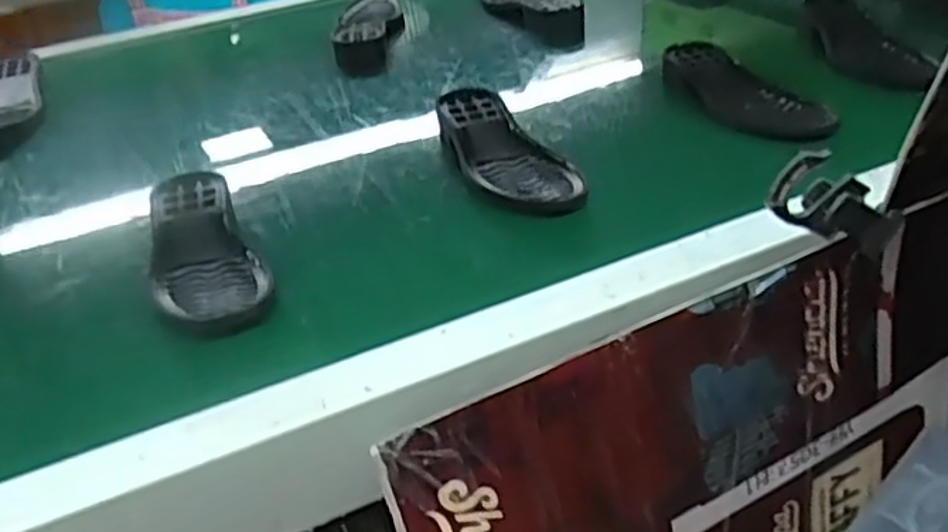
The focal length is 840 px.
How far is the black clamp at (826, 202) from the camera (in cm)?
52.5
